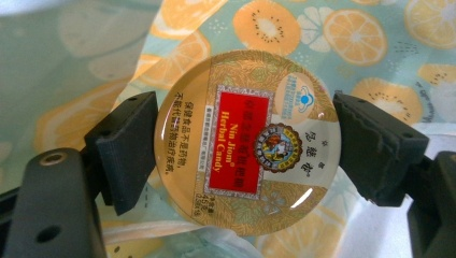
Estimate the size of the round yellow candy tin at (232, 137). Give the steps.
True size: about 6.4 cm
Endpoints: (158, 116), (337, 167)
Apparent size = sqrt((337 - 158)^2 + (167 - 116)^2) = 186 px
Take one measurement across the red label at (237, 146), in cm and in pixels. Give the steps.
True size: about 3.3 cm
Endpoints: (232, 189), (245, 95)
Apparent size = sqrt((245 - 232)^2 + (189 - 95)^2) = 95 px
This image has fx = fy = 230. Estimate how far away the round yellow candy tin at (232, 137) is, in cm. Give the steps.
Distance = focal length * true size / apparent size = 230 * 6.4 / 186 = 7.9 cm
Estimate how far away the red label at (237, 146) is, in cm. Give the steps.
Distance = focal length * true size / apparent size = 230 * 3.3 / 95 = 8.0 cm
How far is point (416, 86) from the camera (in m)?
0.155
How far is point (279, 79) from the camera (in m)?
0.080
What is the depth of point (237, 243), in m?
0.105
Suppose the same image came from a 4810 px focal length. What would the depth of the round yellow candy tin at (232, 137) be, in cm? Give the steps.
Distance = focal length * true size / apparent size = 4810 * 6.4 / 186 = 165.5 cm
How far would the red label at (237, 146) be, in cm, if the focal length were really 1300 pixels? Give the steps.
Distance = focal length * true size / apparent size = 1300 * 3.3 / 95 = 45.2 cm
